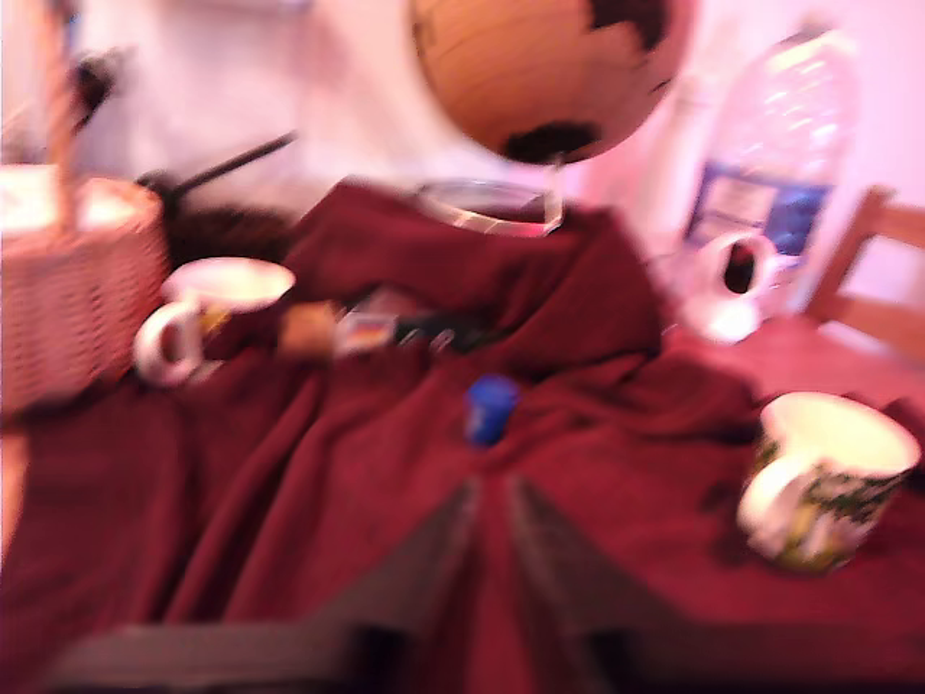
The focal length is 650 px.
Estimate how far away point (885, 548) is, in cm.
42.4
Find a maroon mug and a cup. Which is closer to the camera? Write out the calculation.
Maroon mug: pixel (194, 311), depth: about 44.5 cm
Cup: pixel (825, 477), depth: about 37.4 cm
Comparison: 37.4 < 44.5
Closer to the camera: cup
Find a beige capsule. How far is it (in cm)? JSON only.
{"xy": [307, 330], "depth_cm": 51.3}
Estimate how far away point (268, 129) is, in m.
0.626
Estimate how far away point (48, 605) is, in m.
0.295
